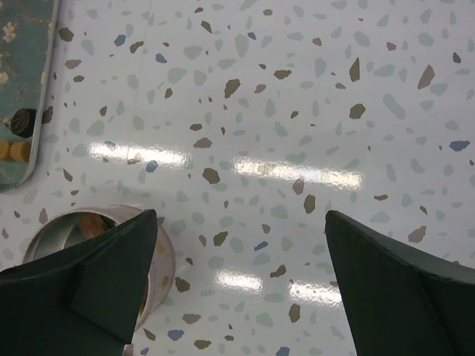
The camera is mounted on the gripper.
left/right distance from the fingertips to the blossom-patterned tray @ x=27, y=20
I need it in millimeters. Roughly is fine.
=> left by 263
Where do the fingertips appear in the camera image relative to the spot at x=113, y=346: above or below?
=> above
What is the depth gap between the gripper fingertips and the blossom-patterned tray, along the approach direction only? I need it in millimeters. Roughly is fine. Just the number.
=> 295
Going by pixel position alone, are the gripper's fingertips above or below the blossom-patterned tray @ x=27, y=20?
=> below
